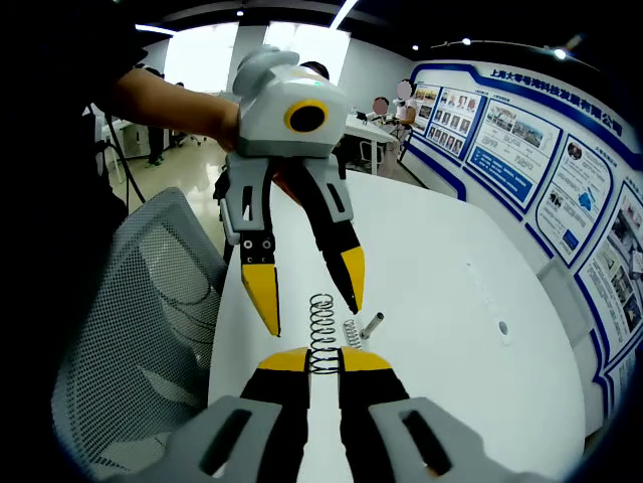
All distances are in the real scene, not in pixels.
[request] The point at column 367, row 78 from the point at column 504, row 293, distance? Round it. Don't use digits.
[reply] Four hundred sixty-three centimetres.
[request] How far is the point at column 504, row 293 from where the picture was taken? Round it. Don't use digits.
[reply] Forty-five centimetres.
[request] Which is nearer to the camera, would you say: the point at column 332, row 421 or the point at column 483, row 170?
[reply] The point at column 332, row 421.
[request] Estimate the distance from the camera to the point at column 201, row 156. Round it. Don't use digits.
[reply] Two hundred forty-seven centimetres.
